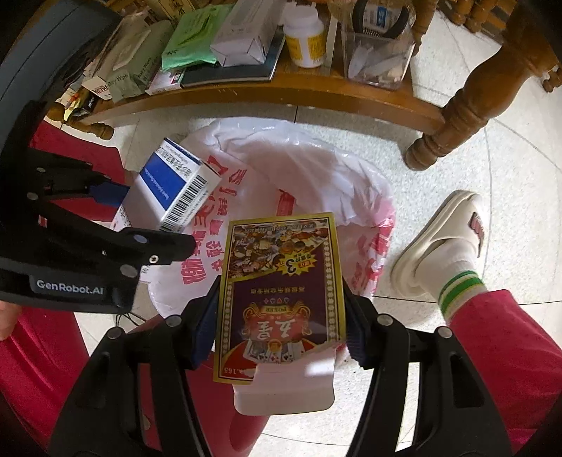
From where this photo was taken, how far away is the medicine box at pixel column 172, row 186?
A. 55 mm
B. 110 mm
B.
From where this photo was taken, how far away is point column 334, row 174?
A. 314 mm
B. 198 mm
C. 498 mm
B.
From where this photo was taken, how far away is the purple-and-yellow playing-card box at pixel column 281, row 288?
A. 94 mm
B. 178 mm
A.
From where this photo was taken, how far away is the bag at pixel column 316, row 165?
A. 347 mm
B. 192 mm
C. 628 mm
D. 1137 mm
B.
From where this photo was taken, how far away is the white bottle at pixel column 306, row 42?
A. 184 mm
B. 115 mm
A.
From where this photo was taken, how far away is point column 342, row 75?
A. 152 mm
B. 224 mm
B.
